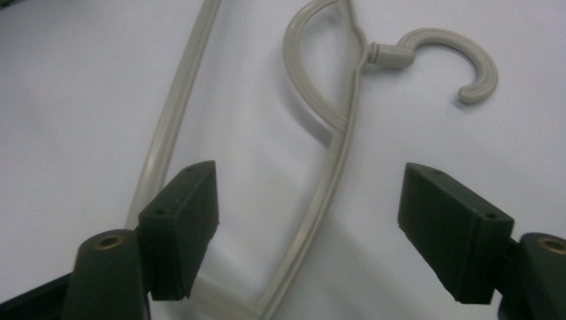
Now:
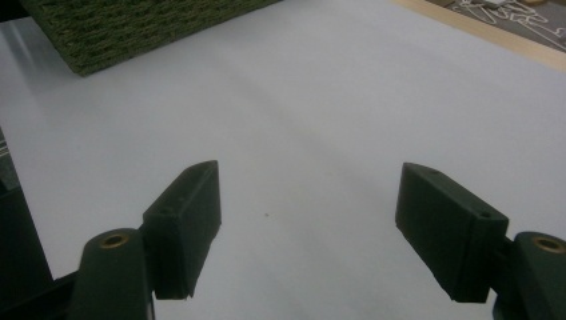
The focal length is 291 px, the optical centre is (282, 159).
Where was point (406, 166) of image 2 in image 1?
on the gripper
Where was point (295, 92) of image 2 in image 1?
[234, 51]
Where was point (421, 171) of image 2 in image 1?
on the gripper
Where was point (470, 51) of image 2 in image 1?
out of view
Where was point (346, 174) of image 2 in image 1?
[298, 184]
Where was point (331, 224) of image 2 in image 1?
[268, 274]
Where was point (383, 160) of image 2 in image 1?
[357, 158]
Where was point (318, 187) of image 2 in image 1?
[253, 209]
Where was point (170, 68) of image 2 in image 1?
[58, 23]
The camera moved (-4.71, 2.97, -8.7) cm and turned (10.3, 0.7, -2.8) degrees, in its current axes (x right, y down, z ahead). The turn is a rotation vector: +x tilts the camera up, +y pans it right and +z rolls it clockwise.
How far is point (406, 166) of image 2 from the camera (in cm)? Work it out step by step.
Same point in image 1: it moves with the camera, so can't triangulate
Depth ≈ 9.3 cm
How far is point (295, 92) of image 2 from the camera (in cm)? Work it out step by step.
Same point in image 1: (234, 51)
Lens distortion: small
With the camera's turn undone = (234, 51) rotated by (-10.3, -0.7, 2.8) degrees = (237, 105)
Shift in x = 237 − 295 = -58 px
Pixels from centre = 237 − 282 = -45 px
Depth = (focal length × move right − pixels from centre × move ahead) ÷ shift = (291 × (-4.71) − (-45) × (-8.7)) ÷ (-58) = (-1370.61 − 391.5) ÷ (-58) = -1762.11 ÷ (-58) = 30.4 cm
